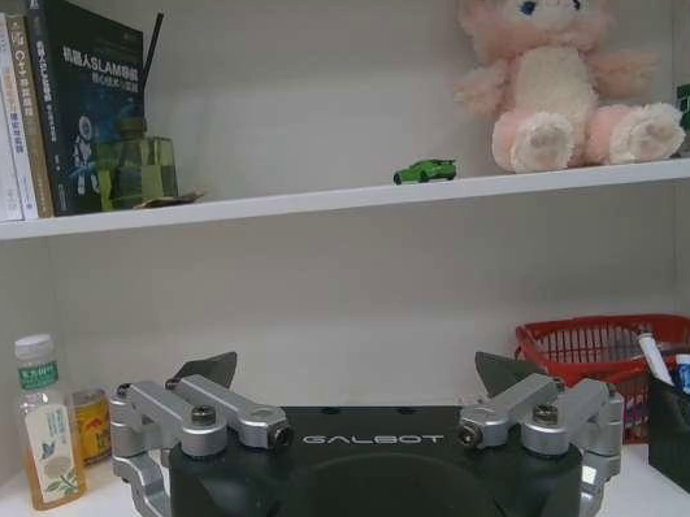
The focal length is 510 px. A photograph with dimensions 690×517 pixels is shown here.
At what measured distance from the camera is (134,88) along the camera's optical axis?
730mm

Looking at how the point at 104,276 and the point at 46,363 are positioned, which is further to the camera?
the point at 104,276

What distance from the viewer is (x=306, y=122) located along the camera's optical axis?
0.754m

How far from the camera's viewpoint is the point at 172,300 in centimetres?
80.5

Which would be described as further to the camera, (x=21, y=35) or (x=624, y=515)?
(x=21, y=35)

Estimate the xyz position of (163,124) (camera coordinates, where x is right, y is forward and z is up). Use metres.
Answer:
(-0.277, 0.763, 0.205)

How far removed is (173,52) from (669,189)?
761 millimetres

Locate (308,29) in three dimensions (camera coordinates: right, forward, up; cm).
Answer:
(-5.3, 73.3, 33.5)

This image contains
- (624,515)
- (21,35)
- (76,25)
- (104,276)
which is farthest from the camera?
(104,276)

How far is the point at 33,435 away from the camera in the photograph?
588 mm

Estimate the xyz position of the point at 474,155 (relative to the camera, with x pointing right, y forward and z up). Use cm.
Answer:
(19.2, 75.4, 15.3)

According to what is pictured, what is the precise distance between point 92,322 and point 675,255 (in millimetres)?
908

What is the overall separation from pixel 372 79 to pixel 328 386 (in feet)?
1.564

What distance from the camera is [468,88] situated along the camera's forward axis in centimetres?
61.4

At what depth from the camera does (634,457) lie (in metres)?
0.617

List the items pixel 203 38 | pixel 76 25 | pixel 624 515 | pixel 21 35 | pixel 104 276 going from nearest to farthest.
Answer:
1. pixel 624 515
2. pixel 21 35
3. pixel 76 25
4. pixel 203 38
5. pixel 104 276

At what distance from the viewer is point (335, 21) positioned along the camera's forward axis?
73.0cm

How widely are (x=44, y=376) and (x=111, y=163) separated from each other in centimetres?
27.6

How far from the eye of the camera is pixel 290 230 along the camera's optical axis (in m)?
0.780

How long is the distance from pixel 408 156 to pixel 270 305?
312 millimetres

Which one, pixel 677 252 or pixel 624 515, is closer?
pixel 624 515

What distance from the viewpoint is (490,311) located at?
0.790 m

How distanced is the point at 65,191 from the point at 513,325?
65.0 centimetres
